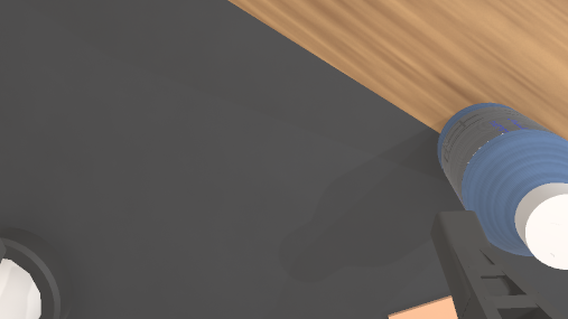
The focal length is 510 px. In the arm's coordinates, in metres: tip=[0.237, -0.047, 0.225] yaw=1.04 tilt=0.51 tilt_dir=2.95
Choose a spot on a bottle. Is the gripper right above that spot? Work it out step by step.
Bottle: at (525, 186)
Spot straight below the gripper: (308, 88)
Error right in the image ~ 0.096 m
Error up in the image ~ -0.026 m
Image right, in the arm's axes = (cos(yaw), sin(yaw)) = (cos(1.04), sin(1.04)) = (0.506, 0.862)
Image up, in the arm's axes = (-sin(yaw), cos(yaw)) = (-0.862, 0.506)
Move = error right * image right + error up * image up = 0.096 * (0.506, 0.862) + (-0.026) * (-0.862, 0.506) = (0.071, 0.070) m
Target = tip + move = (0.237, -0.047) + (0.071, 0.070) = (0.308, 0.023) m
Distance to move = sqrt(0.071**2 + 0.070**2) = 0.100 m
Lined up (within 0.02 m)? 0.100 >= 0.02, so no
